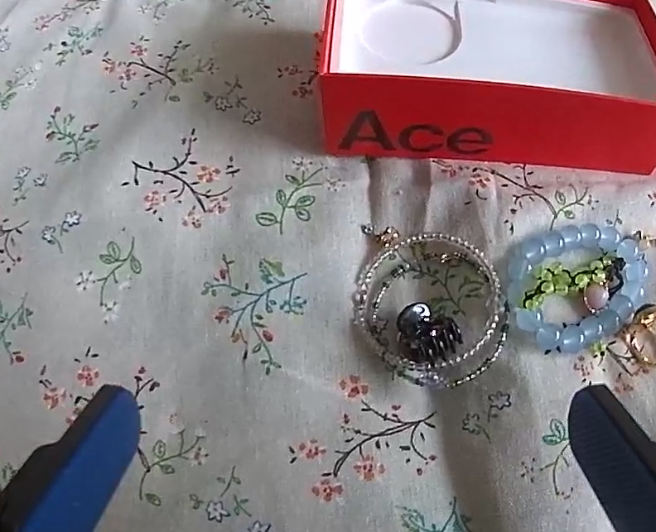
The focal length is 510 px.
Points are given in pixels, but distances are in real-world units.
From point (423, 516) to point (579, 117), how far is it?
180 millimetres

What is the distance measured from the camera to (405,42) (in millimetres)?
229

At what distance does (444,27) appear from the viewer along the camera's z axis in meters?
0.232

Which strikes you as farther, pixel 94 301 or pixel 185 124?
pixel 185 124

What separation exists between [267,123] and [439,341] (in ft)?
0.461

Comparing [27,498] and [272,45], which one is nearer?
[27,498]

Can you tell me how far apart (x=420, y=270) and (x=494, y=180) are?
57mm

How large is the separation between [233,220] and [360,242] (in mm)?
60

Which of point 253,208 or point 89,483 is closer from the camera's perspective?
point 89,483

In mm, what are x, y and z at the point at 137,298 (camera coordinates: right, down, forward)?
(-87, 15, 221)

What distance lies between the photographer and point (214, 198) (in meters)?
0.237

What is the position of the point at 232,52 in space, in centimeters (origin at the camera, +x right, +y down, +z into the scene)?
(-5.6, -12.1, 27.0)

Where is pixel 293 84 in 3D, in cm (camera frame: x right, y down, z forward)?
(-1.9, -9.8, 26.5)

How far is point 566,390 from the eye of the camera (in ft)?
0.623

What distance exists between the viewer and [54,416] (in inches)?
7.70

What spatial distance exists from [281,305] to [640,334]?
164 millimetres

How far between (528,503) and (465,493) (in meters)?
0.026

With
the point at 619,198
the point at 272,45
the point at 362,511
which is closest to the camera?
the point at 362,511

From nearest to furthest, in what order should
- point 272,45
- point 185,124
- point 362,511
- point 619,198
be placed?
point 362,511 < point 619,198 < point 185,124 < point 272,45

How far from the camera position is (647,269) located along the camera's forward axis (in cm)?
21.1

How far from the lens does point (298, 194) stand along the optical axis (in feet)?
0.778

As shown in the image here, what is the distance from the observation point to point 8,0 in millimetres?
328

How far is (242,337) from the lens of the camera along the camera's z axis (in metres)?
0.213
